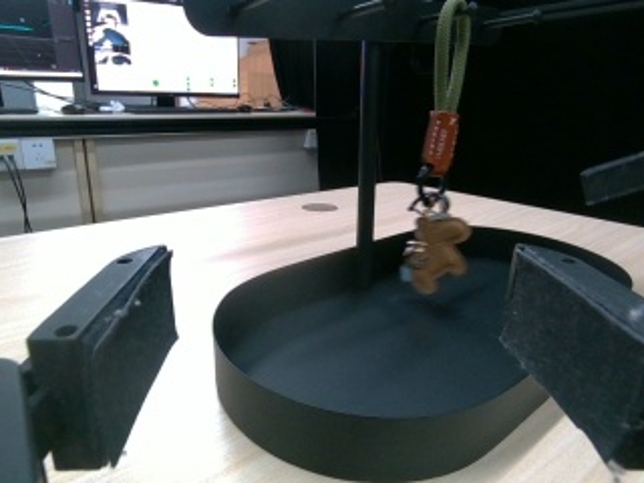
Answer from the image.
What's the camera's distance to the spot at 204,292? 0.322 metres
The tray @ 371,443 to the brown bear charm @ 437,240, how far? 0.164 metres
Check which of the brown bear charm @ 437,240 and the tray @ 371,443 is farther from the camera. the brown bear charm
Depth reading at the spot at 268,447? 0.180 metres
